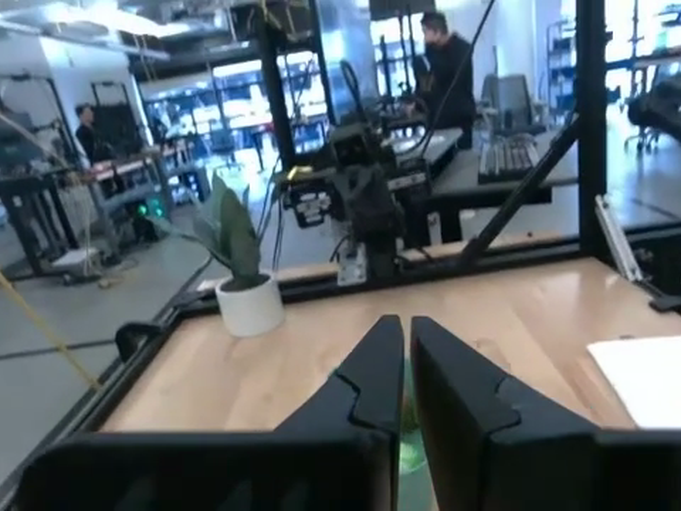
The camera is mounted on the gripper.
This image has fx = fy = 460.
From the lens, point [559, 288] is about 0.667 m away.
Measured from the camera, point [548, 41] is 4.295 m away.
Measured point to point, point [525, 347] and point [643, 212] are 2.712 m apart.
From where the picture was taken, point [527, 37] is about 4.325 m away.
